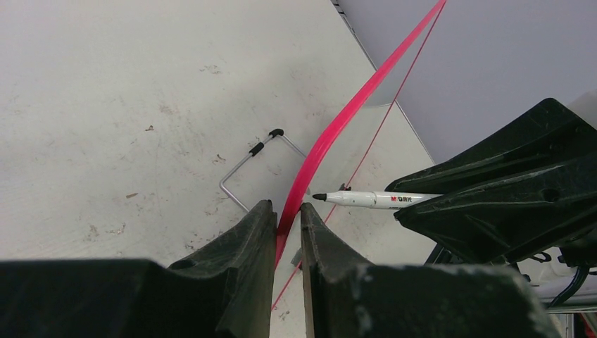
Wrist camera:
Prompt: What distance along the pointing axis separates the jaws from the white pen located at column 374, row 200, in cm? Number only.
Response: 1.3

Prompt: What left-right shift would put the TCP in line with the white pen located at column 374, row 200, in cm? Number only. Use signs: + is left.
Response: -4.7

